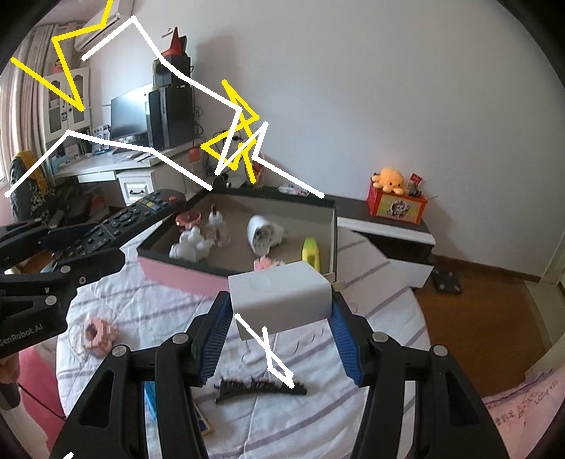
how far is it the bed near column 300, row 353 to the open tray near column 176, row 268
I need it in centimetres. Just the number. 18.5
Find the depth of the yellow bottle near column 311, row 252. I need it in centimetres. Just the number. 33.2
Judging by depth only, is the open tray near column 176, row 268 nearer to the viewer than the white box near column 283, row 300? no
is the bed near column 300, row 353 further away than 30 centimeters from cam no
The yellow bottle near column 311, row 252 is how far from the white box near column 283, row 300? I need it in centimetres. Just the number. 24.1
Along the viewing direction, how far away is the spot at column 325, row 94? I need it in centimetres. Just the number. 99.9
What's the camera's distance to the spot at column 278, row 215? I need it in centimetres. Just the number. 44.5
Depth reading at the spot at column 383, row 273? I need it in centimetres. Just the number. 32.0
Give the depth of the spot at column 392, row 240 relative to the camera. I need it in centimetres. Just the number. 106.9
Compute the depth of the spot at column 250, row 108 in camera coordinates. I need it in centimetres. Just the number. 113.0
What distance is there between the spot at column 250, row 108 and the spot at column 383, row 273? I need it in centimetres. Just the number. 122.2
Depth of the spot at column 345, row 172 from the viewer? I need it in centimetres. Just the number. 123.5
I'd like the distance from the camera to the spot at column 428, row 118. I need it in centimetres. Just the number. 90.1
